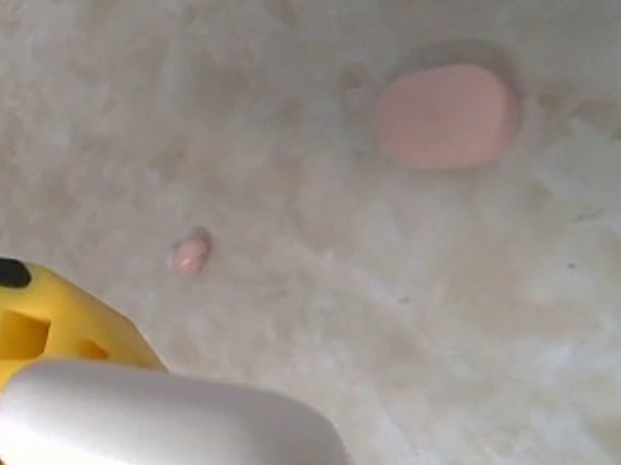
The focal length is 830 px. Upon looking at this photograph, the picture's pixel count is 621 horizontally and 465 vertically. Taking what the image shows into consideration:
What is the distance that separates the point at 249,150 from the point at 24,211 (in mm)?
191

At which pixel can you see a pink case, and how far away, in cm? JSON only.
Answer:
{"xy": [449, 114], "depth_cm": 35.4}

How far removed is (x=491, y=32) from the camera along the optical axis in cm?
37.7

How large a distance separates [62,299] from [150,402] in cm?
4.3

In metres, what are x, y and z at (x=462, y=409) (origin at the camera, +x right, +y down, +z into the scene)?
(0.062, 0.074, 0.359)

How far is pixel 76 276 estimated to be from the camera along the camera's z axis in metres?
0.503

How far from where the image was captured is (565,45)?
0.358m

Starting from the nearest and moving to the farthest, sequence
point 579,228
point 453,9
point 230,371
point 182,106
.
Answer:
point 579,228 → point 453,9 → point 230,371 → point 182,106

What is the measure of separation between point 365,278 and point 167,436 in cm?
27.8

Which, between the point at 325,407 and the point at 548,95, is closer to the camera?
the point at 548,95

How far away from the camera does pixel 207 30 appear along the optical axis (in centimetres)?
46.9

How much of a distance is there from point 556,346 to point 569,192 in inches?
2.41

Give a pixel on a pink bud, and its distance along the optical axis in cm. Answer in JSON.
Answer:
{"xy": [192, 251], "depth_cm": 44.0}

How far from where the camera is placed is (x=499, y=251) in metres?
0.361

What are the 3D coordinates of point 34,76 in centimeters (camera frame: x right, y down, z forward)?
(-19.0, -10.8, 55.5)

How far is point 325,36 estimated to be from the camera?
0.425m

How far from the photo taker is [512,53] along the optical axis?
370mm

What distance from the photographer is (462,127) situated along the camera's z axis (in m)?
0.351

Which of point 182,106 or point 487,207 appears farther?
point 182,106
